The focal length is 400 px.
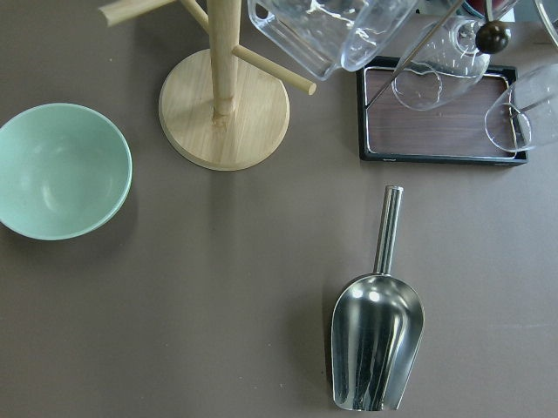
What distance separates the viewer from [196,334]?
0.421 metres

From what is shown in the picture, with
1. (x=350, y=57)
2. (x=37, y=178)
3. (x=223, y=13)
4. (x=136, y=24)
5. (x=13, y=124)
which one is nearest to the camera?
(x=350, y=57)

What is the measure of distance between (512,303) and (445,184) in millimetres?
161

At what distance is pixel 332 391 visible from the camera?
0.429 metres

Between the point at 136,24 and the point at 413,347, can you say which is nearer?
the point at 413,347

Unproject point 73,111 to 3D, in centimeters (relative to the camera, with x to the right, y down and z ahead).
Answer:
(-20.2, -9.5, 39.4)

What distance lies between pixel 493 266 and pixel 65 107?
0.501 meters

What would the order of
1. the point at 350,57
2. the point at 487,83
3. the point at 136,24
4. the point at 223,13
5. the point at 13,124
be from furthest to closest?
1. the point at 487,83
2. the point at 136,24
3. the point at 13,124
4. the point at 223,13
5. the point at 350,57

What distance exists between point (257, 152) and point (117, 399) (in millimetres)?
293

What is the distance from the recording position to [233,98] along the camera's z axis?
431 mm

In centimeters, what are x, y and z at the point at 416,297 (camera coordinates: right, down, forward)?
(13.9, 9.2, 41.2)

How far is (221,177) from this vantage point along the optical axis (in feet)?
1.501

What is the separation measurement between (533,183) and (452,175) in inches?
4.36

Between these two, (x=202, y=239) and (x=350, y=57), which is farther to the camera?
(x=202, y=239)

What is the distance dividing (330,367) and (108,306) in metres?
0.243

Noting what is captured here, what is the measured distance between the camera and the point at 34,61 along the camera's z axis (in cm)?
45.3

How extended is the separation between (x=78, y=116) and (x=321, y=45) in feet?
0.952

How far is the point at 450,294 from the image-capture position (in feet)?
1.534

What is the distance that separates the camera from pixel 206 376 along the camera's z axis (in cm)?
41.5

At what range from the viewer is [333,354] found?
41.7 cm

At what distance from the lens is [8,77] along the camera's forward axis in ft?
1.463

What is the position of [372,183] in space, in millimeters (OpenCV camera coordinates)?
(111, -29, 482)

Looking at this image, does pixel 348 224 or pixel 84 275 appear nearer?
pixel 84 275
